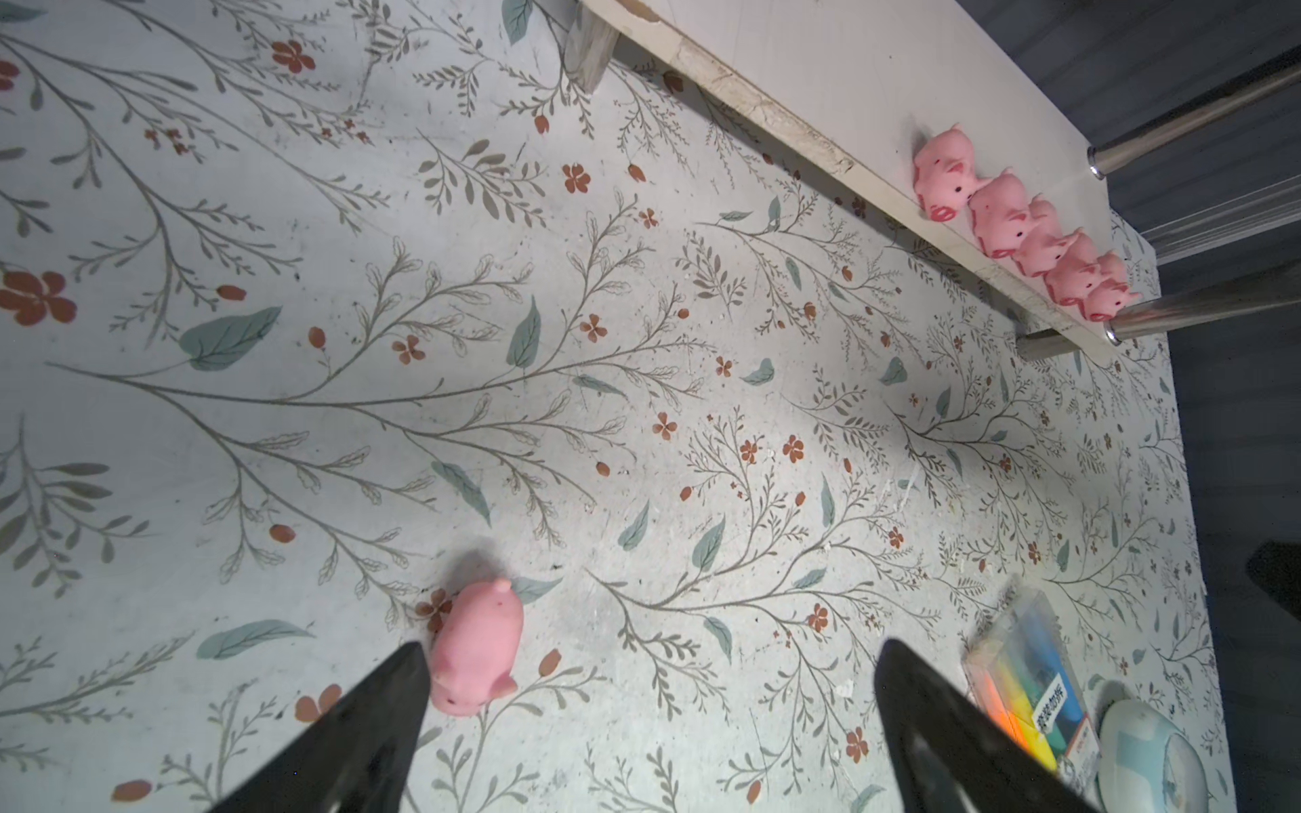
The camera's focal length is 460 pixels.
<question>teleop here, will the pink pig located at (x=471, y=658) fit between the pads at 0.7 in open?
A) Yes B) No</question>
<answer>B</answer>
